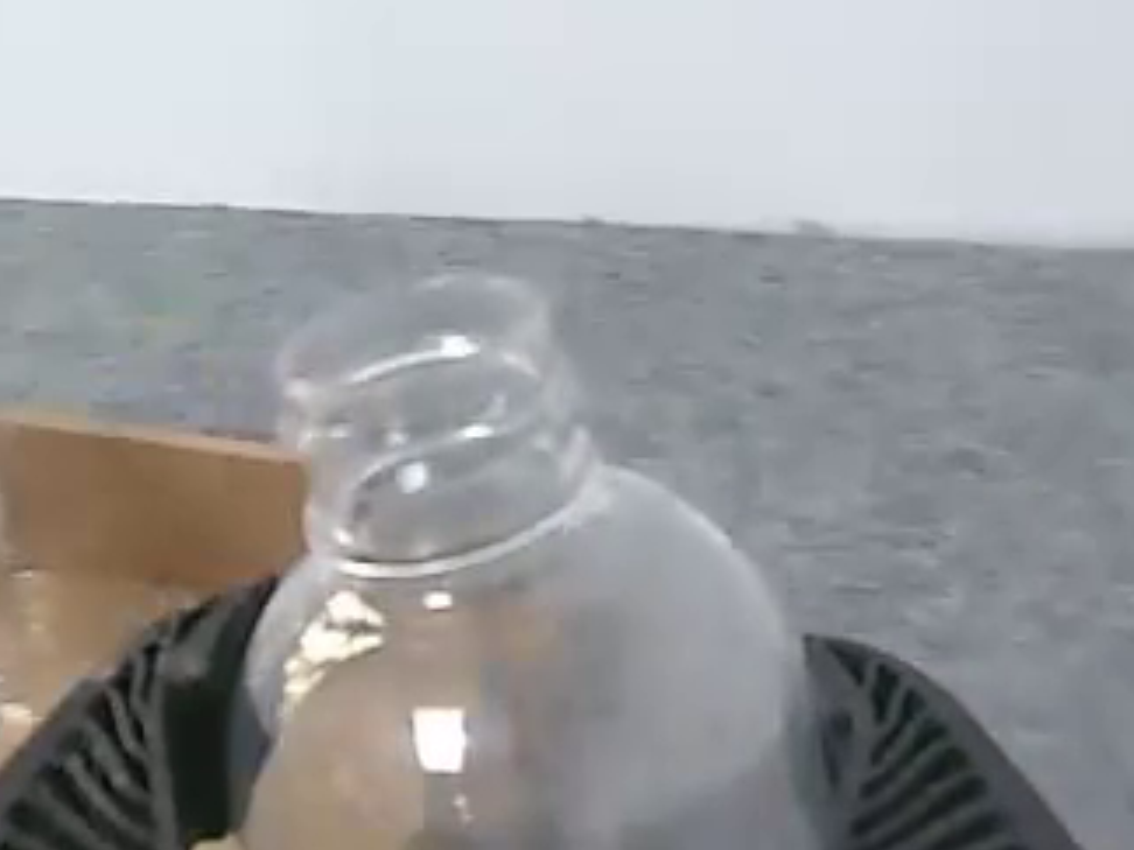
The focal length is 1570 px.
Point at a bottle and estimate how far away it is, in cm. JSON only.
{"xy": [530, 834], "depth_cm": 10.8}
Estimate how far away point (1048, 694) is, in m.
0.363
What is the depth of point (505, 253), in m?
0.504
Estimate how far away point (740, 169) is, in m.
0.499
